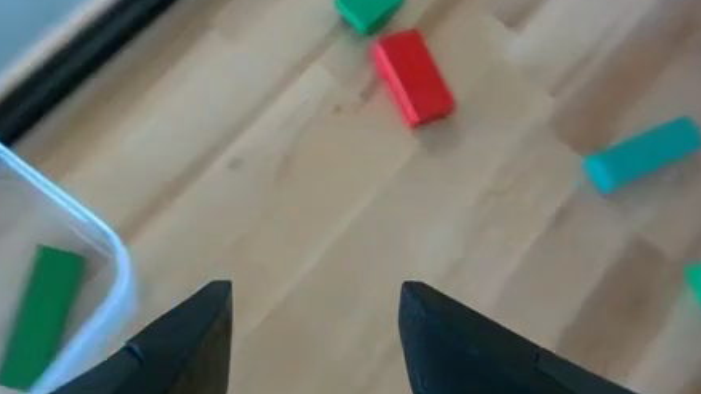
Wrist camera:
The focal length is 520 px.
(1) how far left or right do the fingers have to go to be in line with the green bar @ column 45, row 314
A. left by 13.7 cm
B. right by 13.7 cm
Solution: A
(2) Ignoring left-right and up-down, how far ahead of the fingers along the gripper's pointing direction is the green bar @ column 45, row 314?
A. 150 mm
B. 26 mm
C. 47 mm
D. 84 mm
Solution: A
